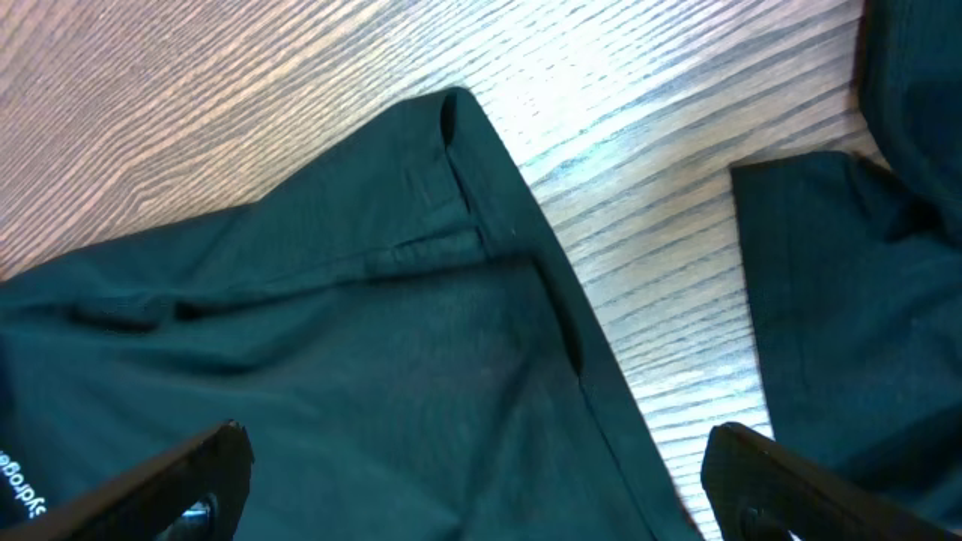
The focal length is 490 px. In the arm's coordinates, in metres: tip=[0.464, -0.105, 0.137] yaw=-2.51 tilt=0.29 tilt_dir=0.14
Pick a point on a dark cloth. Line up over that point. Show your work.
Dark cloth: pixel (355, 314)
Where the gripper would land: (556, 260)
Gap right in the image ≈ -0.104 m
Gap up in the image ≈ -0.038 m
Image right, in the arm's axes = (cos(yaw), sin(yaw)) = (cos(-2.51), sin(-2.51)) = (-0.807, -0.590)
Image up, in the arm's axes = (-sin(yaw), cos(yaw)) = (0.590, -0.807)
Move = gap right * image right + gap up * image up = -0.104 * (-0.807, -0.590) + (-0.038) * (0.590, -0.807) = (0.062, 0.092) m
Target = tip + move = (0.464, -0.105) + (0.062, 0.092) = (0.526, -0.013) m
Distance to move = sqrt(0.062^2 + 0.092^2) = 0.111 m
Lined up already (within 0.02 m)? 0.111 >= 0.02, so no
